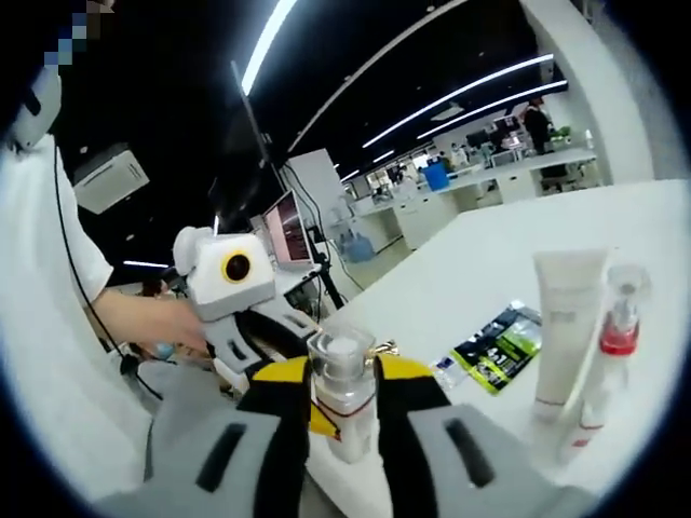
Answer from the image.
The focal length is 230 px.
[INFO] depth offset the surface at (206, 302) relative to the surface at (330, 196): -427.9 cm
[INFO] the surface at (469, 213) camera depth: 99.5 cm
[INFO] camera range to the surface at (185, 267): 16.0 cm
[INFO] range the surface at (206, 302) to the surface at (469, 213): 114.6 cm
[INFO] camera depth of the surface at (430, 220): 262.7 cm
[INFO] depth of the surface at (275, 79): 200.9 cm
